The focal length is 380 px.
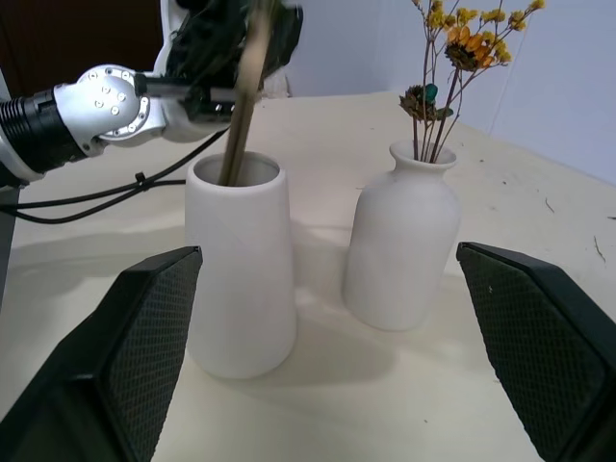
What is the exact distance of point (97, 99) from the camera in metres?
0.28

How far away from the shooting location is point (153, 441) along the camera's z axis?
2.74 inches

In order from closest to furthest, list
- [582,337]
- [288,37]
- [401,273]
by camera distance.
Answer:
1. [582,337]
2. [288,37]
3. [401,273]

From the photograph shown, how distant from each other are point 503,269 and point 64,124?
1.001 feet

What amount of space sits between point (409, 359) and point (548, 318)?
234 millimetres

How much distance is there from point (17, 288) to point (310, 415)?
26.5 centimetres

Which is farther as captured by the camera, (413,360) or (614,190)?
(614,190)

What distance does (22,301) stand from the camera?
0.30 meters

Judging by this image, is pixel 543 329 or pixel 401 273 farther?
pixel 401 273

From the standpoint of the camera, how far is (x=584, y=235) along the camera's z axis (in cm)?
46.0

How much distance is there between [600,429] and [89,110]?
322mm

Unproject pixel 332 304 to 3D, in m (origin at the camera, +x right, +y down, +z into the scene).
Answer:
(0.026, 0.064, 0.327)

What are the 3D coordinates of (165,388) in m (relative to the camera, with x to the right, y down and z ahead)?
(-0.027, 0.032, 0.075)

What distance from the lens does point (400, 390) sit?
0.26 m

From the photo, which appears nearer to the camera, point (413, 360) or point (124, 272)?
point (124, 272)

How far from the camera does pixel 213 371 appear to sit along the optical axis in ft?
0.83

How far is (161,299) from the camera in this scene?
74 mm

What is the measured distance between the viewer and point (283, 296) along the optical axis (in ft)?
0.79

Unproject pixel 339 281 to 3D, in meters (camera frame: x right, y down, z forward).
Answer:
(0.034, 0.048, 0.351)

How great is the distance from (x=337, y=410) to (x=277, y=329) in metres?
0.07

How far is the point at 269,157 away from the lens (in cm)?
22.7

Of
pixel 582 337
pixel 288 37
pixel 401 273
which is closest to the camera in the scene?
pixel 582 337
